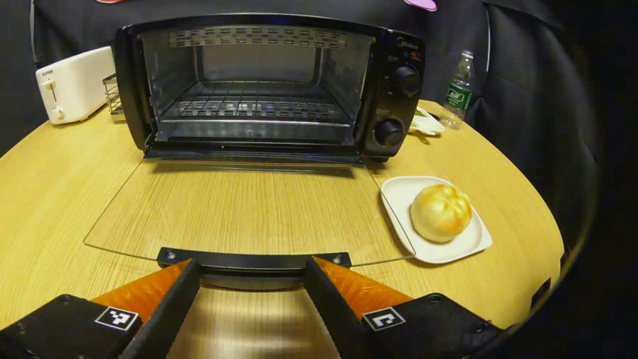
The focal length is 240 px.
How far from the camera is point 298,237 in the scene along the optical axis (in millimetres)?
207

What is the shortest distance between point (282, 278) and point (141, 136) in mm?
228

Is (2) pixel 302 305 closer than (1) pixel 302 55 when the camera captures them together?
Yes

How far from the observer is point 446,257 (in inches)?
8.01

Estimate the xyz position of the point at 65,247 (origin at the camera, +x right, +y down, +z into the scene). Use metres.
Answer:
(-0.235, 0.088, 0.118)

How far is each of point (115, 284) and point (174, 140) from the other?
191mm

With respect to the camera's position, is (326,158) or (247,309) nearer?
(247,309)

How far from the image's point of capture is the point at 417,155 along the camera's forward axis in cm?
36.4

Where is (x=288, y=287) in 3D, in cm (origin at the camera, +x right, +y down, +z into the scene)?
(-1.8, 9.5, 16.5)

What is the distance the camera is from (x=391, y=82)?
22.0 cm

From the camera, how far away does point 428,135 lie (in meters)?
0.44

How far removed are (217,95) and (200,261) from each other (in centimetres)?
29.3

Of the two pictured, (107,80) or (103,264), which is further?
(107,80)

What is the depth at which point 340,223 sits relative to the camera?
0.751 feet

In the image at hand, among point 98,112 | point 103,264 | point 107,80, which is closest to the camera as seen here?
point 103,264

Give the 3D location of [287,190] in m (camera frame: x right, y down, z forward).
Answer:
(-0.033, 0.014, 0.252)

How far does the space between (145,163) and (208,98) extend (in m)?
0.15

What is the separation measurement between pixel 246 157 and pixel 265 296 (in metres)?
0.17

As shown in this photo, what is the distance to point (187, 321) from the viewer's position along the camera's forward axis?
123 mm

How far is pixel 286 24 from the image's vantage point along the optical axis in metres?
0.17

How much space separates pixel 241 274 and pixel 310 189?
137mm

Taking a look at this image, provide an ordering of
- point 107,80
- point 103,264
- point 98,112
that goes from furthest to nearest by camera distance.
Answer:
point 98,112 → point 107,80 → point 103,264

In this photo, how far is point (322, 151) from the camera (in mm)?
270
